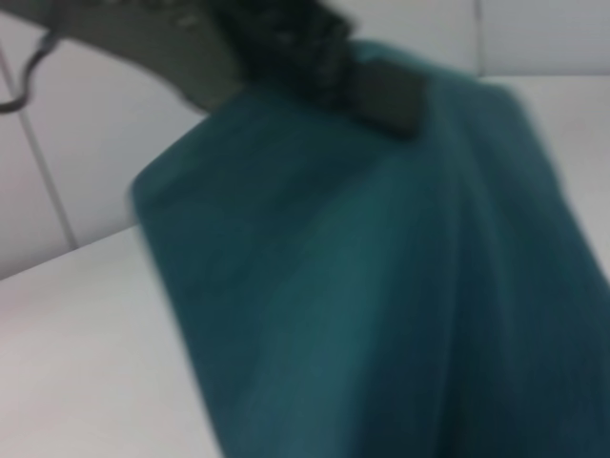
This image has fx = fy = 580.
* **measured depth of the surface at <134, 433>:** 34 cm.
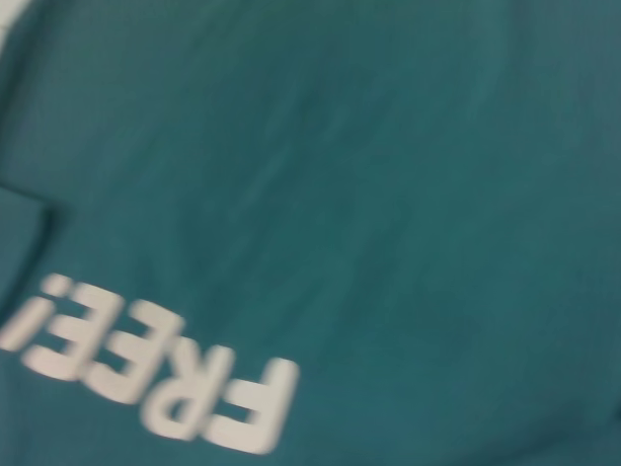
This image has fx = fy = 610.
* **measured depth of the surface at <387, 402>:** 29 cm.
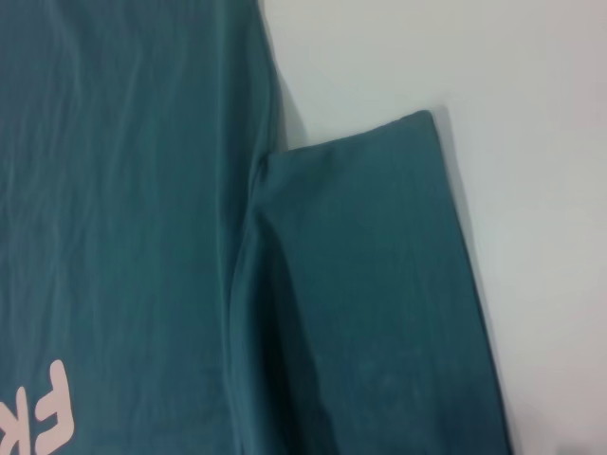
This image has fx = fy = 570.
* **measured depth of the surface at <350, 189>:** 26 cm.
